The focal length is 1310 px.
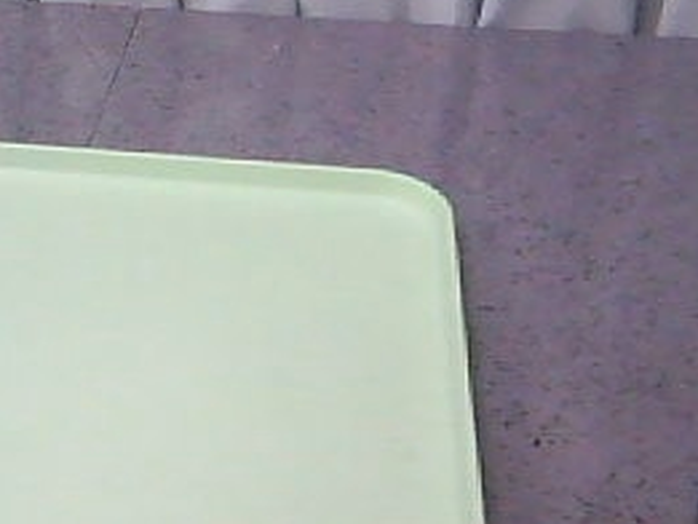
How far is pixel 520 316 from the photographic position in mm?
518

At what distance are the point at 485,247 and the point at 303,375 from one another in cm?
12.6

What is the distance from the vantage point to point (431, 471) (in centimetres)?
43.2

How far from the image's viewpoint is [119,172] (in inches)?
22.66

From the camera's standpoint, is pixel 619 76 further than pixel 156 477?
Yes

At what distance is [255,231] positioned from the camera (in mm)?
547

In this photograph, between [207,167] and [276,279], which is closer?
[276,279]

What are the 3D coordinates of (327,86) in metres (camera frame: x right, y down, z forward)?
(-0.011, -0.091, 0.685)

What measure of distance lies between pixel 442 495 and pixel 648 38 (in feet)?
1.378

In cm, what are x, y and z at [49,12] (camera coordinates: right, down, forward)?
(-17.1, -14.3, 74.1)

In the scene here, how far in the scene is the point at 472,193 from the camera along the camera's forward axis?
0.599m

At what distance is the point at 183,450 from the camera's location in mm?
429

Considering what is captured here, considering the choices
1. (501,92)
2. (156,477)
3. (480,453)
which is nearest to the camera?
(156,477)

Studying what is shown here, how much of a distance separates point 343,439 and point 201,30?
1.179 feet

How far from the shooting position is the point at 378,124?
0.653 metres

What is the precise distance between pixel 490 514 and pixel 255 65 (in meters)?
0.348

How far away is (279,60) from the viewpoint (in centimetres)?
71.1

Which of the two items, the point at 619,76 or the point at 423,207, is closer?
the point at 423,207

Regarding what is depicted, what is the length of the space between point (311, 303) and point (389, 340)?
0.116 feet

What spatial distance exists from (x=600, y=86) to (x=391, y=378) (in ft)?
0.974

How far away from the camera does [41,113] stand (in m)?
0.635

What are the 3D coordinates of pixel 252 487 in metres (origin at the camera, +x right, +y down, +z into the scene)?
(-0.031, 0.072, 0.417)

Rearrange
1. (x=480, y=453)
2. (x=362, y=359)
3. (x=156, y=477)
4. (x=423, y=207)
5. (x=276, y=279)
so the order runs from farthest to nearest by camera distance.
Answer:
(x=423, y=207), (x=276, y=279), (x=362, y=359), (x=480, y=453), (x=156, y=477)
